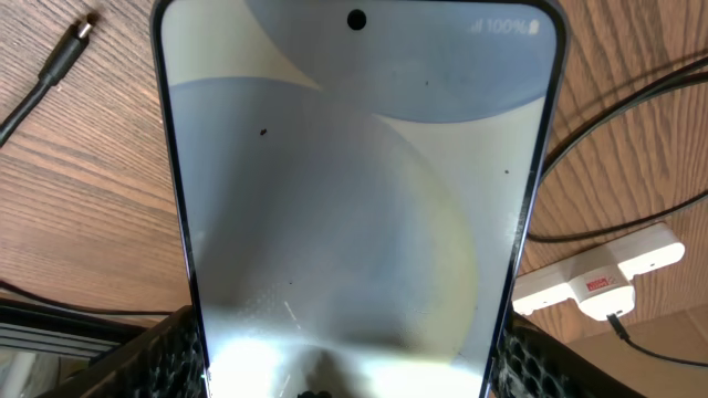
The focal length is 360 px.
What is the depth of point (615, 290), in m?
0.33
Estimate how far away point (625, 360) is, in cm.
61.0
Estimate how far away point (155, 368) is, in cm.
7.0
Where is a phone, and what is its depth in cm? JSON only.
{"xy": [357, 110], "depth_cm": 6.8}
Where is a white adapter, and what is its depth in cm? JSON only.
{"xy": [589, 278], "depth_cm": 34.8}
